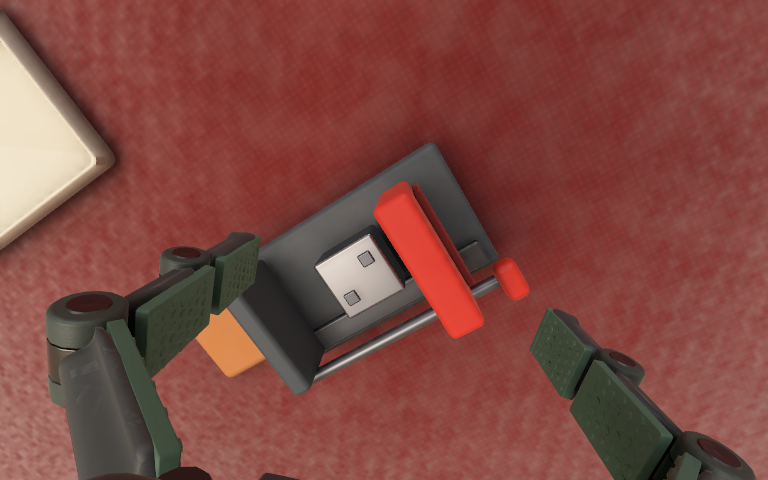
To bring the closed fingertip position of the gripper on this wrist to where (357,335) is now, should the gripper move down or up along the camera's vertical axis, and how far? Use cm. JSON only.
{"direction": "down", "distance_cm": 7.3}

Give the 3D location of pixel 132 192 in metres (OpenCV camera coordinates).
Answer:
(-0.266, -0.050, 0.370)

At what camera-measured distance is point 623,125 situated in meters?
0.329

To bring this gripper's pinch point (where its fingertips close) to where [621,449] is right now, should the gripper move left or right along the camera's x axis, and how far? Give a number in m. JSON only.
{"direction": "right", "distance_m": 0.065}

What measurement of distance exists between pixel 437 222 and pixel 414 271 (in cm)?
5.3

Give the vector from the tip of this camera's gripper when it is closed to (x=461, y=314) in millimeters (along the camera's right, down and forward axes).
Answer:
(43, 22, 60)

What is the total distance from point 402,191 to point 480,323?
3.96 inches

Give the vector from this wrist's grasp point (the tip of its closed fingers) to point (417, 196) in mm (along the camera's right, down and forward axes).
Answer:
(17, -58, 87)

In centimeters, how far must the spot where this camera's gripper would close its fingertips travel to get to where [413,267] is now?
5.6

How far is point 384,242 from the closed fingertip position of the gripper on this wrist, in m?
0.160

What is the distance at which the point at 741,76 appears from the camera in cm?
31.3

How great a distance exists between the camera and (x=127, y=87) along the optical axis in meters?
0.342

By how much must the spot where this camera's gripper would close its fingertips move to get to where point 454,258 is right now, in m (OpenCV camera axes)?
(0.046, -0.012, 0.098)

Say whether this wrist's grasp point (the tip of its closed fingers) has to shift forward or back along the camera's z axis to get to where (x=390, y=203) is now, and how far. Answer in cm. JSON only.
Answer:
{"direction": "forward", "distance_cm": 4.5}

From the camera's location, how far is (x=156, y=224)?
1.239 ft

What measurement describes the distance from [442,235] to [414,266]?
5.1 cm

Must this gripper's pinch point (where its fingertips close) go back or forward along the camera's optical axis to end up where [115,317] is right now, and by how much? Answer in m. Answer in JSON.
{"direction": "back", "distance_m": 0.082}

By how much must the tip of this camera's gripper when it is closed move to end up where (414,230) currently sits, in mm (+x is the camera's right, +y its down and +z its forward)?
(11, -32, 47)

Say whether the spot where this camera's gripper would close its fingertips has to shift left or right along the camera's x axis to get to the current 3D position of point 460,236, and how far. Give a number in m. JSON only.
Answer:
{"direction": "right", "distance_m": 0.064}

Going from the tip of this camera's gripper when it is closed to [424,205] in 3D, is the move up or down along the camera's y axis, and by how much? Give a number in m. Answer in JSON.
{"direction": "up", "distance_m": 0.052}
